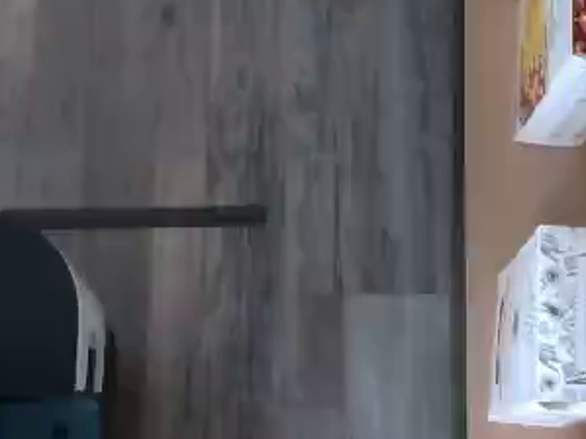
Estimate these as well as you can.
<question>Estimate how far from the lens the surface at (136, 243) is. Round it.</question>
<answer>The surface at (136, 243) sits about 104 cm away.</answer>
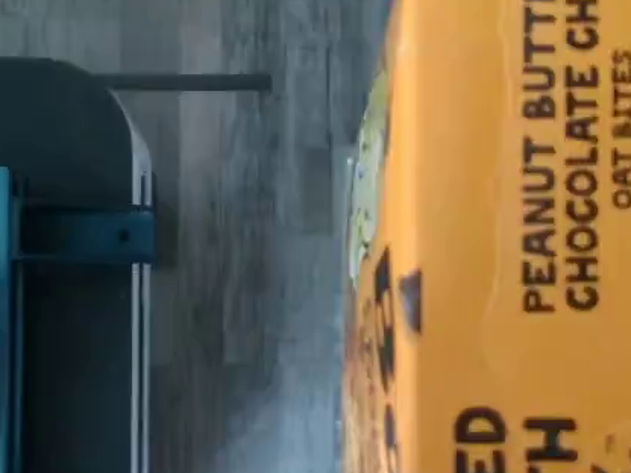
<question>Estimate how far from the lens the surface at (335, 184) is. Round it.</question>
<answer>The surface at (335, 184) sits about 103 cm away.</answer>
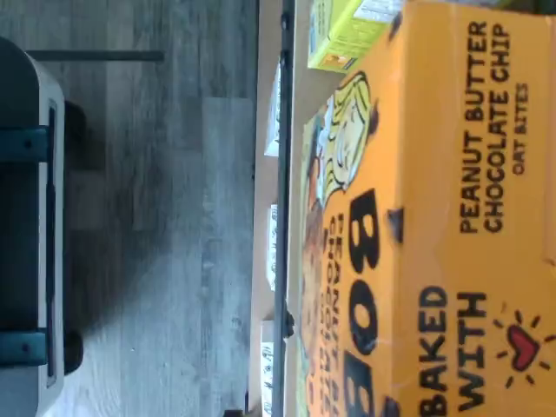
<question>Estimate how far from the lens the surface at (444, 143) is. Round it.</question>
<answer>The surface at (444, 143) sits about 11 cm away.</answer>
